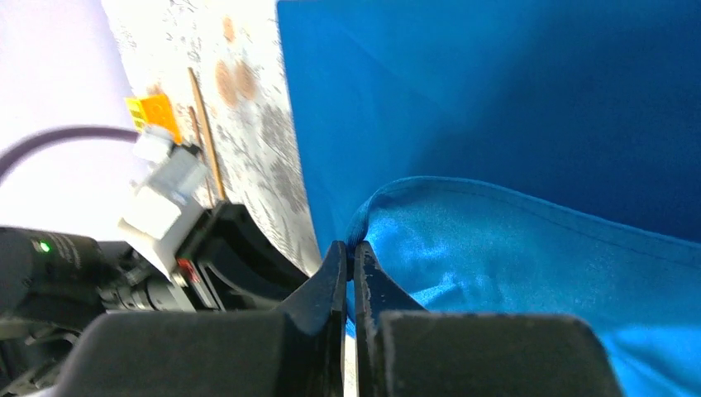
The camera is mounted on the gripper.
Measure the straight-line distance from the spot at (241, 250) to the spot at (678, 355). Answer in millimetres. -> about 237 mm
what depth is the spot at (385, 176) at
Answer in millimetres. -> about 176 mm
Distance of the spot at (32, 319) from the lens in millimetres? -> about 204 mm
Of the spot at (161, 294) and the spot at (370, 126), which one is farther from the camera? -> the spot at (161, 294)
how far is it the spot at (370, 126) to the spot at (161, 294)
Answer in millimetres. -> about 193 mm
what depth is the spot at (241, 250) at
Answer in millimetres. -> about 261 mm
